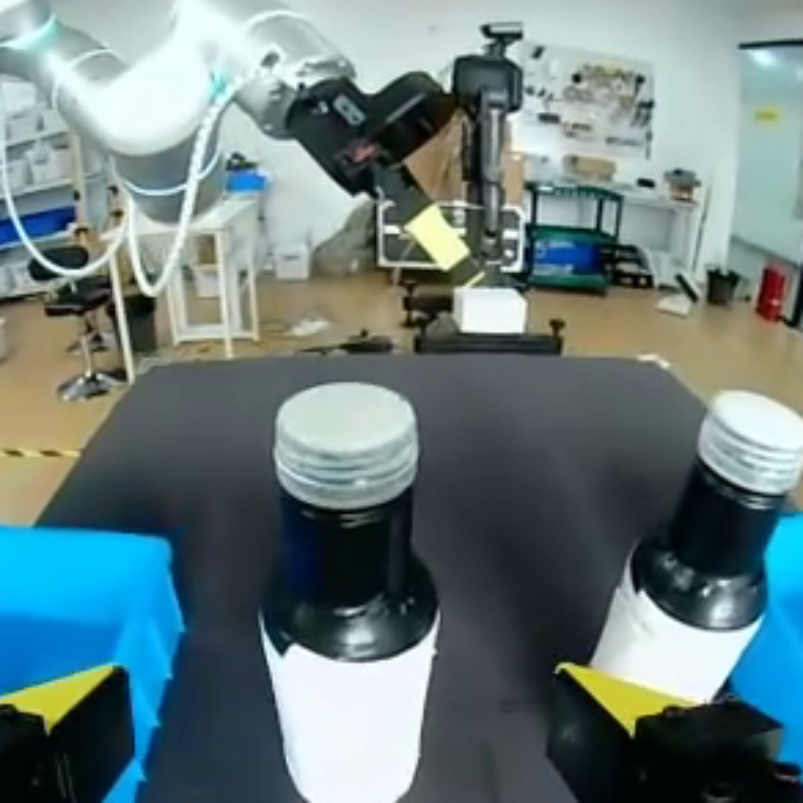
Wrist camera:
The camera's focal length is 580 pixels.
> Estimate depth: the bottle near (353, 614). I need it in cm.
roughly 17.0 cm
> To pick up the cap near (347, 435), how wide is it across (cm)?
roughly 3.7 cm
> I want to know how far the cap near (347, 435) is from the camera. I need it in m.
roughly 0.149 m
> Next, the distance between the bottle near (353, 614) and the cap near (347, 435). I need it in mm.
roughly 56 mm
